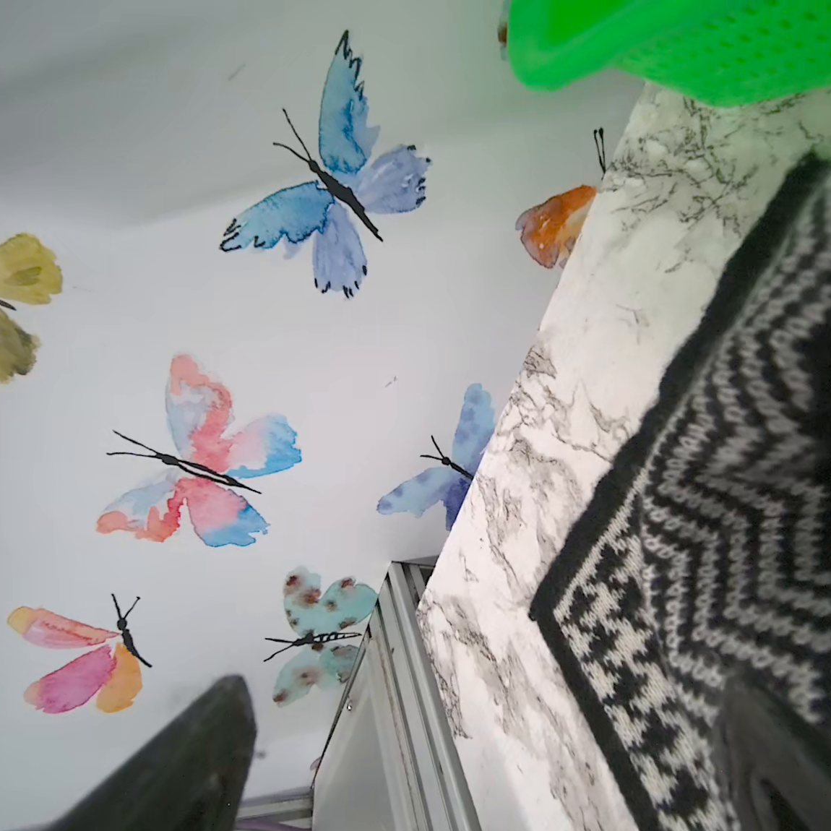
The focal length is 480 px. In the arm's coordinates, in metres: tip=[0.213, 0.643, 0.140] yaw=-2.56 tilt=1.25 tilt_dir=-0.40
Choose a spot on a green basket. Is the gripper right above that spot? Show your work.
Green basket: at (735, 52)
Where the gripper would land: (811, 701)
Offset right in the picture ≈ 0.054 m, after correcting for the viewing angle (in raw pixels, the point is left of the landing spot)
Offset up in the picture ≈ 0.192 m
Picture right, in the arm's axes = (cos(yaw), sin(yaw)) = (cos(-2.56), sin(-2.56)) = (-0.836, -0.549)
Picture up, in the arm's axes = (-sin(yaw), cos(yaw)) = (0.549, -0.836)
Move = offset right · picture right + offset up · picture up = 0.054 · (-0.836, -0.549) + 0.192 · (0.549, -0.836) = (0.060, -0.190) m
Target = tip + move = (0.213, 0.643) + (0.060, -0.190) = (0.273, 0.453) m
Distance to move = √(0.060² + (-0.190)²) = 0.199 m
Lined up (within 0.02 m)? 0.199 ≥ 0.02, so no
